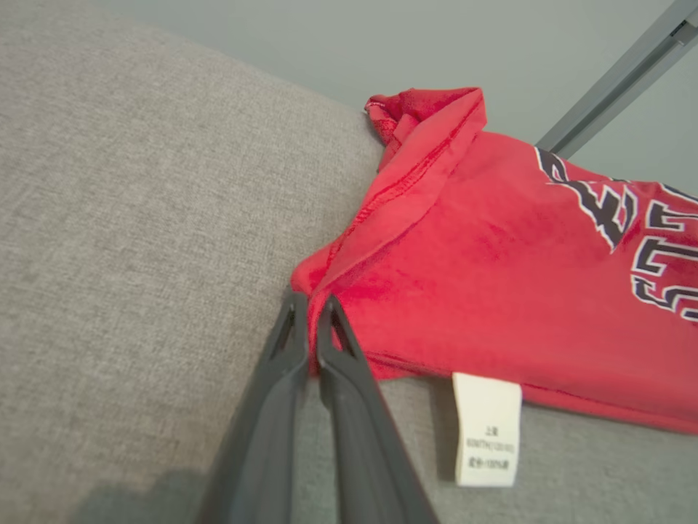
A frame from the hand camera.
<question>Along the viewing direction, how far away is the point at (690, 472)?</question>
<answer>0.155 m or so.</answer>
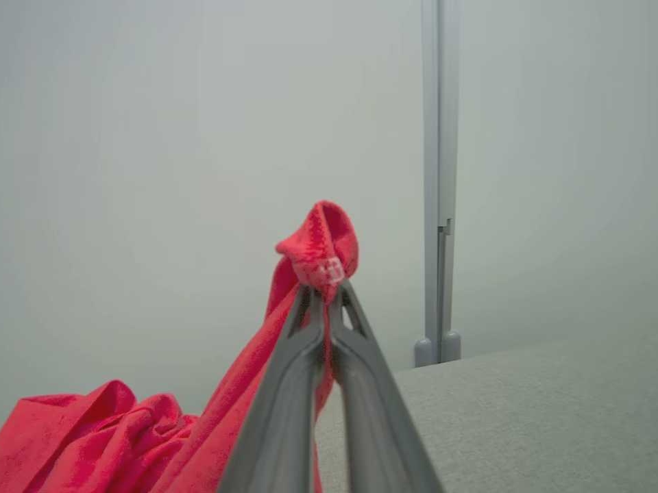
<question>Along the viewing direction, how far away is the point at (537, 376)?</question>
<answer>0.397 m or so.</answer>
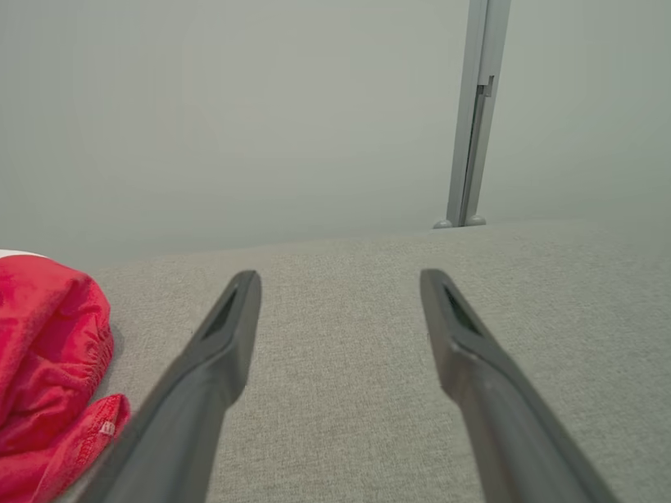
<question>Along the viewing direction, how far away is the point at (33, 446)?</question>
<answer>0.215 m or so.</answer>
